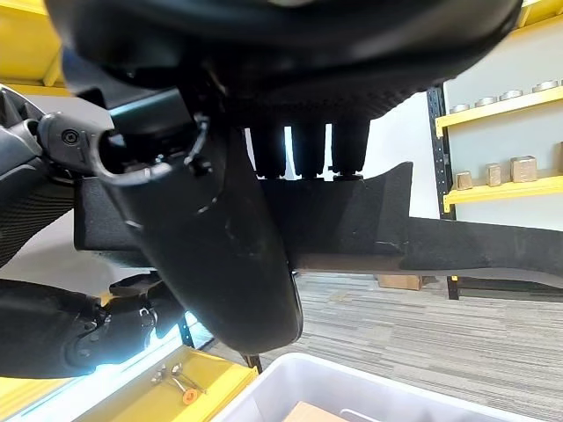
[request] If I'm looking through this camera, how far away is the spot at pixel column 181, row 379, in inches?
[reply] 32.2 inches
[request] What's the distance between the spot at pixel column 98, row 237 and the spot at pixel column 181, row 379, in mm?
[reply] 890 millimetres
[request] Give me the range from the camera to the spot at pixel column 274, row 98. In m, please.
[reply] 0.056 metres
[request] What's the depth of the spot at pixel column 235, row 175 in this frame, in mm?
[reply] 63 millimetres
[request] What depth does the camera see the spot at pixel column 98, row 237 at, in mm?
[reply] 111 millimetres
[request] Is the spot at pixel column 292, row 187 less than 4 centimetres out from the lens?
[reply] No
